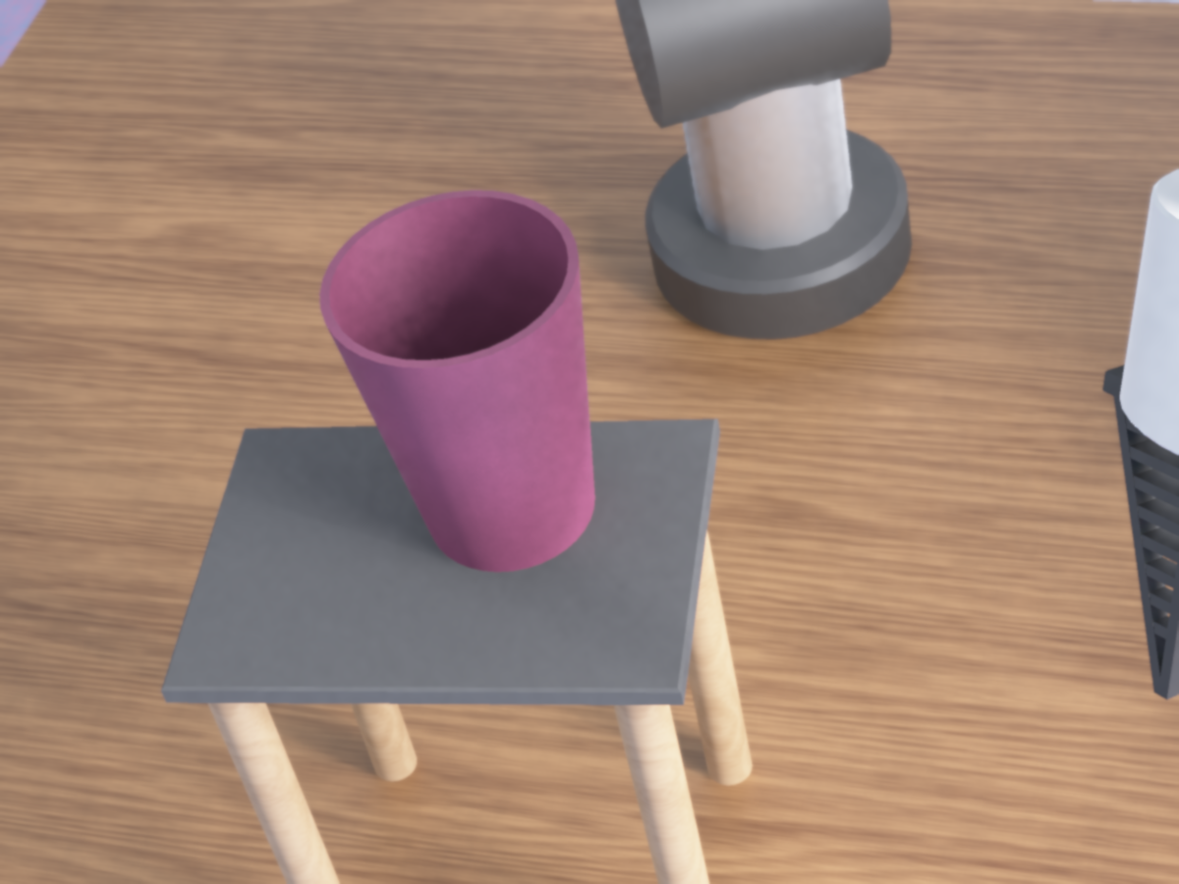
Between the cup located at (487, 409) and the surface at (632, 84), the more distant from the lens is the surface at (632, 84).
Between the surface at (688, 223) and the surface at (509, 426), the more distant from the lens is the surface at (688, 223).
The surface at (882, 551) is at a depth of 97.5 cm.
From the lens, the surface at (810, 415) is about 103.4 cm away.
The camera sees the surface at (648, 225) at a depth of 108.8 cm.
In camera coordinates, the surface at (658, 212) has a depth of 108.9 cm.
